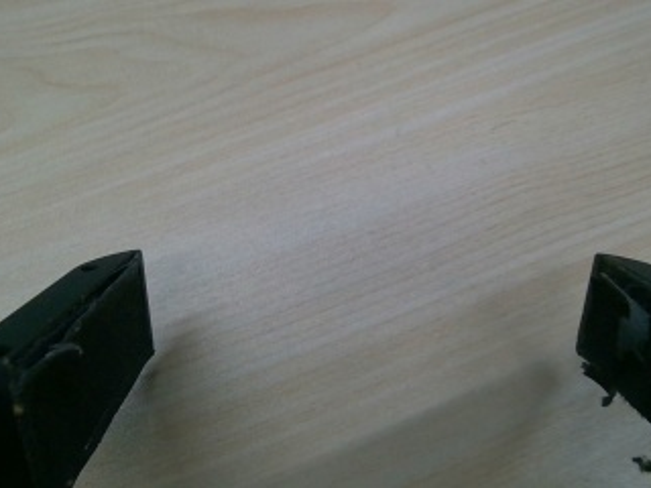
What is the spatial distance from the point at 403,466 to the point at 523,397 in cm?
3.1

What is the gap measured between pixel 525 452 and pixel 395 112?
9.6 cm

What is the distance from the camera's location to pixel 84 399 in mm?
67

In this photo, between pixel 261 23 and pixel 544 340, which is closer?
pixel 544 340

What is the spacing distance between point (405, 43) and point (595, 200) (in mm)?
76

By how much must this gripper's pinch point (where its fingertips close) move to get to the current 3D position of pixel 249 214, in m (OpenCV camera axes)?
(-0.030, -0.015, 0.005)

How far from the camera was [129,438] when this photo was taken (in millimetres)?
95

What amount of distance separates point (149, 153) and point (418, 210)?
77mm

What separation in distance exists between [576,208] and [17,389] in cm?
12.9

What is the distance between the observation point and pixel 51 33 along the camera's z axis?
0.14m

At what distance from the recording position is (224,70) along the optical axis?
14.0 cm

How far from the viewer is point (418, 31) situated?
0.488 ft

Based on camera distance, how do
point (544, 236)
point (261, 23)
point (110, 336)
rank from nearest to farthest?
1. point (110, 336)
2. point (544, 236)
3. point (261, 23)

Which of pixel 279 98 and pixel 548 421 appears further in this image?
pixel 279 98

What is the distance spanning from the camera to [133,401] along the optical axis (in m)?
0.10

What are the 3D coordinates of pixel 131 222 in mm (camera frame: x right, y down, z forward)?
(-52, -6, 117)

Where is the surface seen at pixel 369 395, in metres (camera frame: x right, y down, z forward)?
(0.010, 0.034, 0.099)

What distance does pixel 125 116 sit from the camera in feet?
0.43

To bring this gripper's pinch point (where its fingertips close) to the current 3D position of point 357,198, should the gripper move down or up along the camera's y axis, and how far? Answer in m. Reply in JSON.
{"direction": "up", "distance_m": 0.020}

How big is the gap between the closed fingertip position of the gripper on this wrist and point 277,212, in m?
0.03

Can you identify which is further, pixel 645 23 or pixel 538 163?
pixel 645 23

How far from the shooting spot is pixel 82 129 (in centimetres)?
12.9

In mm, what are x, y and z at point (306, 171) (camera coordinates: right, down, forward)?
(-5, -20, 124)

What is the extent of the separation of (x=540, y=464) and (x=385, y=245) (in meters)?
0.06

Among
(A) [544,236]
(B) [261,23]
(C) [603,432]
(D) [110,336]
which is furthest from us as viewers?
(B) [261,23]

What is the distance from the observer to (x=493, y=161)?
12.6cm

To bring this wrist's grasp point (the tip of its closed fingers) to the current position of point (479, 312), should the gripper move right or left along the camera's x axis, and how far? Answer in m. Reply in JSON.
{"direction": "right", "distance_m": 0.028}
